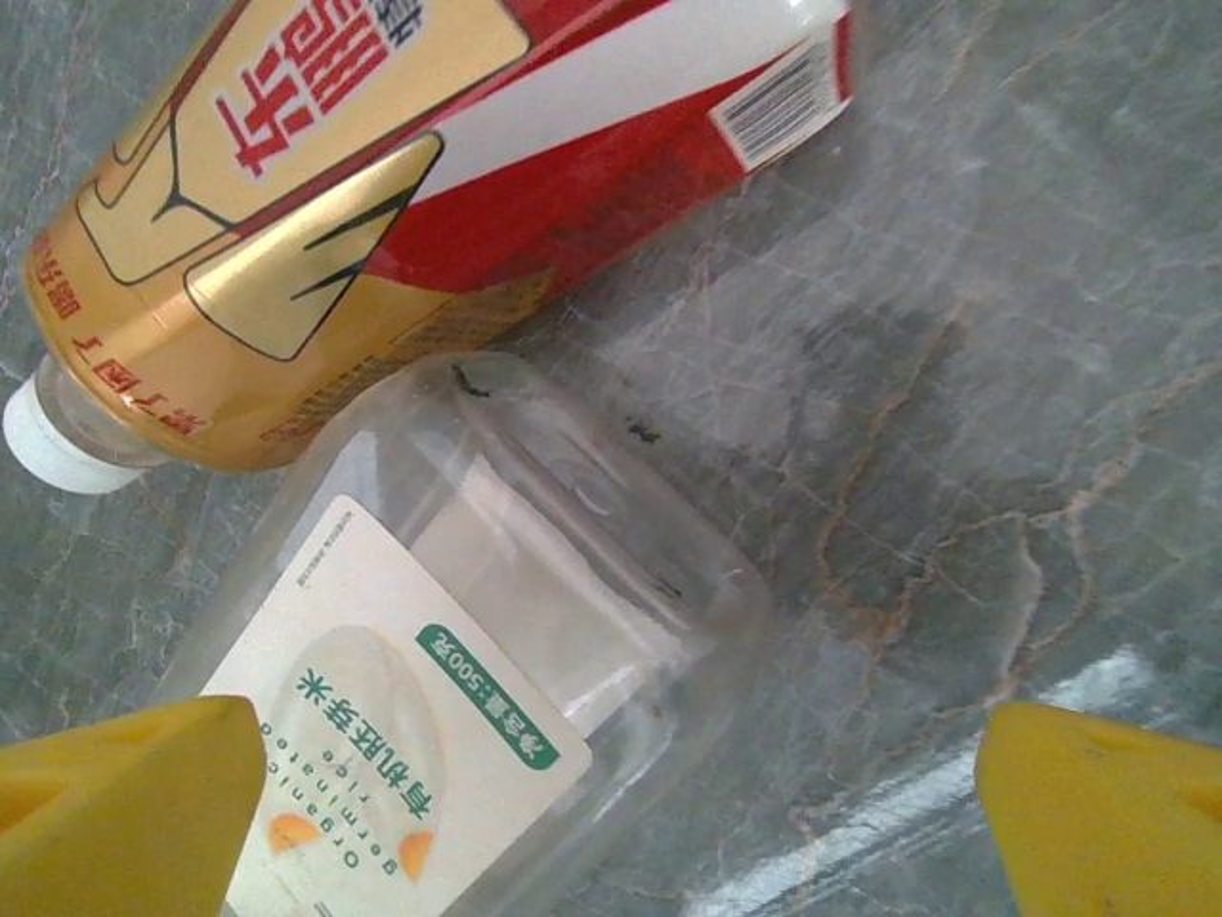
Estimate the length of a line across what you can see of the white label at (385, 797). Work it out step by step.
Physical size ≈ 6.0 cm
Edge pixels: (235, 644), (471, 884)
Apparent size = √((471 − 235)² + (884 − 644)²) = 337 px
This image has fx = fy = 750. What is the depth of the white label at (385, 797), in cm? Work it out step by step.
Depth = focal length × physical size ÷ apparent size = 750 × 6.0 ÷ 337 = 13.4 cm
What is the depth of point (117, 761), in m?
0.07
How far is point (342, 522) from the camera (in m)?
0.12
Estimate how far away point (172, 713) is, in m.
0.08
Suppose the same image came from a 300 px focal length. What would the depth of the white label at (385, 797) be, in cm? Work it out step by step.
Depth = focal length × physical size ÷ apparent size = 300 × 6.0 ÷ 337 = 5.3 cm
